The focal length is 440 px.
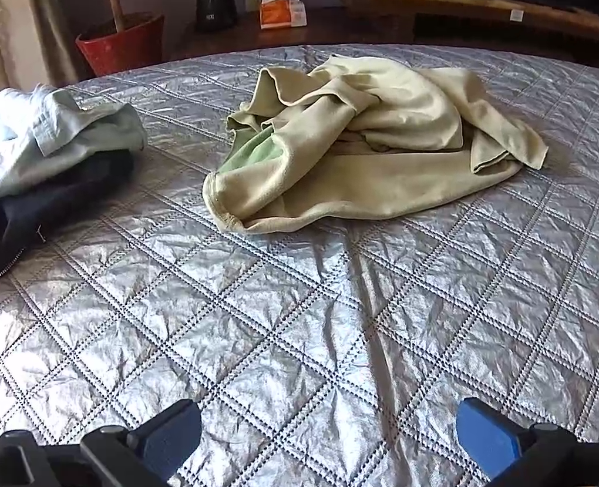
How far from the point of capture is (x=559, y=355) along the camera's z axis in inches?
10.02

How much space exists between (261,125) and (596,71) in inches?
27.14

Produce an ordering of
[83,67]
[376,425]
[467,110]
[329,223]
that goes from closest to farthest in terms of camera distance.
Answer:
1. [376,425]
2. [329,223]
3. [467,110]
4. [83,67]

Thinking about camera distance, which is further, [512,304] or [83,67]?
[83,67]

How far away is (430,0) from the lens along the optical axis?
999 millimetres

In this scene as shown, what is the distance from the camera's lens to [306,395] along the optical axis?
0.817 ft

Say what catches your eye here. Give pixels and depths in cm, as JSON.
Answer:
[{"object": "crumpled beige garment", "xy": [373, 144], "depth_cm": 40.9}, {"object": "silver quilted cover", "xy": [332, 326], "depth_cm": 28.3}]

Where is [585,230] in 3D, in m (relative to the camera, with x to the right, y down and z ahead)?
(0.263, -0.020, 0.343)

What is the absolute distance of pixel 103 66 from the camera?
1048 mm

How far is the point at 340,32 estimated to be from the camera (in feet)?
3.707

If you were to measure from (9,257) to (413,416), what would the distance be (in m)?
0.360

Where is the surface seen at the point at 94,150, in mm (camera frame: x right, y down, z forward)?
(-198, -95, 386)

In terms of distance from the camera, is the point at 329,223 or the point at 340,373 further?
the point at 329,223

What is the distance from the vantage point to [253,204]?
0.340 metres

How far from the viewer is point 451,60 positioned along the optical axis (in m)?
0.612

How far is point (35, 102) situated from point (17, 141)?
0.045m

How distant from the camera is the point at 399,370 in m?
0.257

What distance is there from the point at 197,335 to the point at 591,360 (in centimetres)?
27.6
